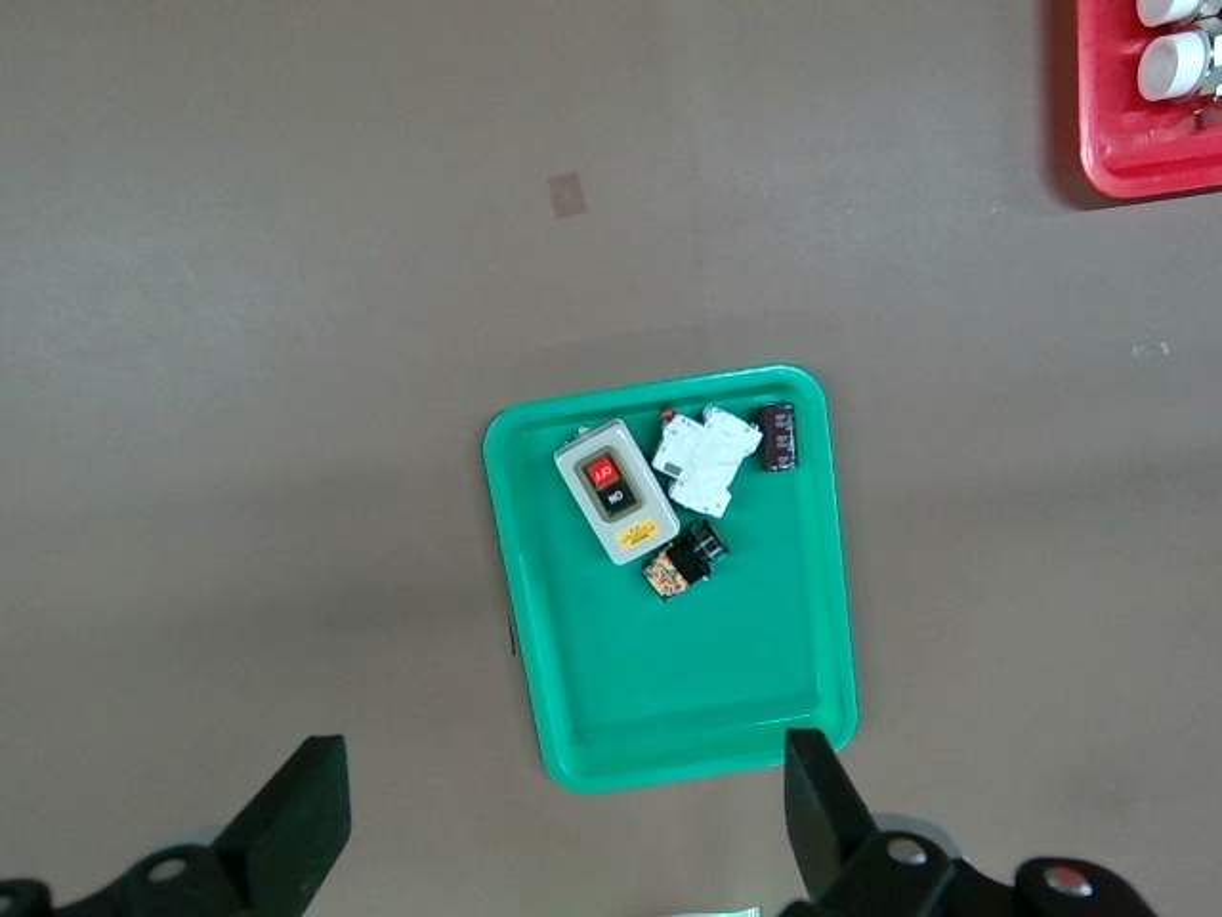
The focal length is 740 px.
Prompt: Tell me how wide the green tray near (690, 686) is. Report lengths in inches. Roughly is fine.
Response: Approximately 11 in

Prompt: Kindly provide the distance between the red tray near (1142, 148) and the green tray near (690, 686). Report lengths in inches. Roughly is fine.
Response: Approximately 22 in

